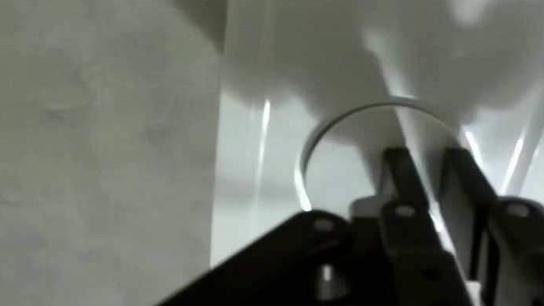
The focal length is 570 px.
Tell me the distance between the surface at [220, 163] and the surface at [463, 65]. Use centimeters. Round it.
8 centimeters
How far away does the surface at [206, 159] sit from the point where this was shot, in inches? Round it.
15 inches
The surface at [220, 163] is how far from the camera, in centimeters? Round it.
18 centimeters
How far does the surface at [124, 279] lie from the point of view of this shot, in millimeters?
445 millimeters
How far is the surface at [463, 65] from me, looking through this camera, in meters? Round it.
0.16 meters
